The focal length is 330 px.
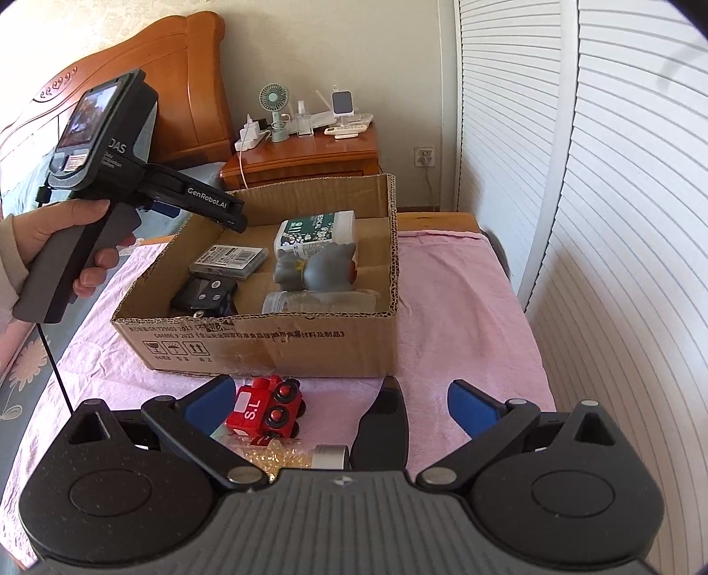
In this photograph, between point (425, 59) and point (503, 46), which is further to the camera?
point (425, 59)

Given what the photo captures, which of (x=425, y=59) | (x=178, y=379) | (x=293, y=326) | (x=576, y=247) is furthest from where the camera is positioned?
(x=425, y=59)

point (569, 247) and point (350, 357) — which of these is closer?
point (350, 357)

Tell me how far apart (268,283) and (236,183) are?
2.294 ft

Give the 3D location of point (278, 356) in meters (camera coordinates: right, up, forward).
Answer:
(-0.051, -0.041, 0.249)

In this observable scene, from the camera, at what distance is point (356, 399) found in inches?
10.06

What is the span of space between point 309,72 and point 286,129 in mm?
256

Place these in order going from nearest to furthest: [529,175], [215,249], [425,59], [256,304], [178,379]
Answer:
[178,379]
[256,304]
[215,249]
[529,175]
[425,59]

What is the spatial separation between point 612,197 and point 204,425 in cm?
48.9

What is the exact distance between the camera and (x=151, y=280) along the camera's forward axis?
30.2cm

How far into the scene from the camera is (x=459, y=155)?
1.130 metres

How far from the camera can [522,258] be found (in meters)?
0.713

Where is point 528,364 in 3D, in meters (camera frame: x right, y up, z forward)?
(0.158, -0.052, 0.250)

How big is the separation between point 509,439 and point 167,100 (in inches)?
50.90

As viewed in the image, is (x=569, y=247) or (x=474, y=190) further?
(x=474, y=190)

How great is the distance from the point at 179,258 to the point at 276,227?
0.473 feet

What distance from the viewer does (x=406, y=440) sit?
214mm

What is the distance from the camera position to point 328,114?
3.376 ft

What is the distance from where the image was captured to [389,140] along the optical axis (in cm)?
118.0

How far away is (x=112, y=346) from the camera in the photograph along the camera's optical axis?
1.065 ft

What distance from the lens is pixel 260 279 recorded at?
352mm

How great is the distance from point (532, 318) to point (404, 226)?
0.390 m

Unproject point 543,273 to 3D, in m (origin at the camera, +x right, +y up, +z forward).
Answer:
(0.383, 0.058, 0.552)
